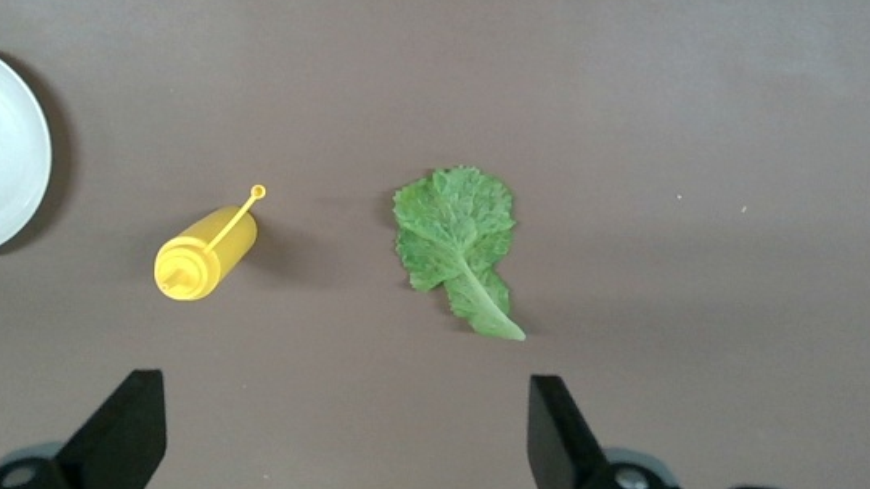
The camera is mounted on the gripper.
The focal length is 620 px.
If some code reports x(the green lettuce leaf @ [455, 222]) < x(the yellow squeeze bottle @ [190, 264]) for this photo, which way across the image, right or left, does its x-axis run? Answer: Left
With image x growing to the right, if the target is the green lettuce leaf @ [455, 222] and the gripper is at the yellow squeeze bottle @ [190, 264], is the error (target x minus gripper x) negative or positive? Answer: Positive
